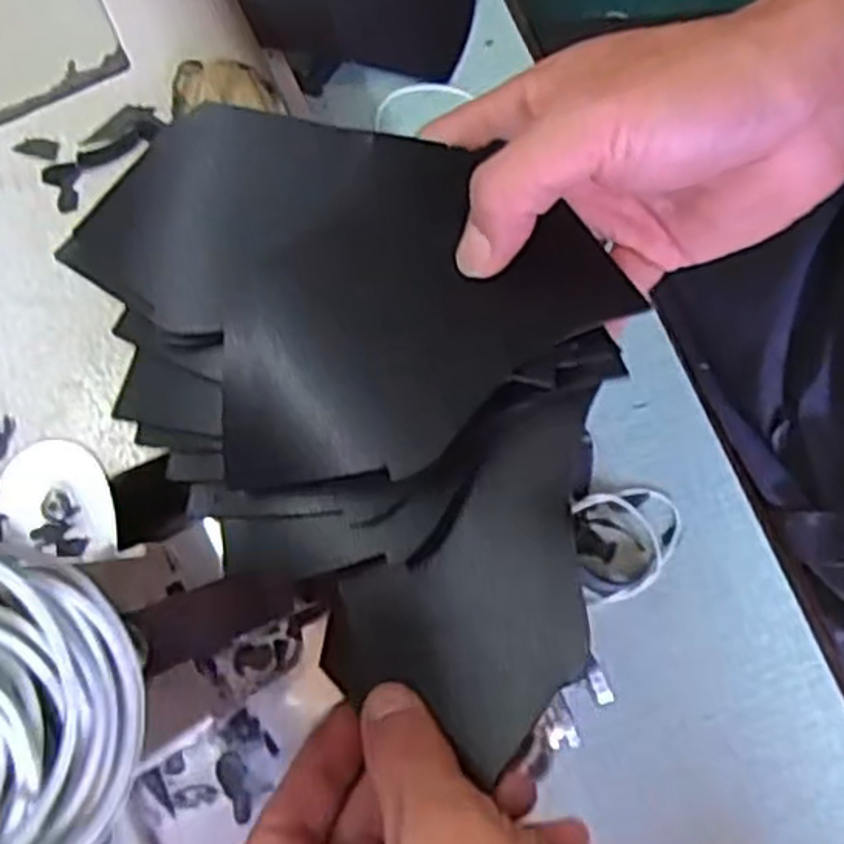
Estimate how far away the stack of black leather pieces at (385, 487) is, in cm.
29.4
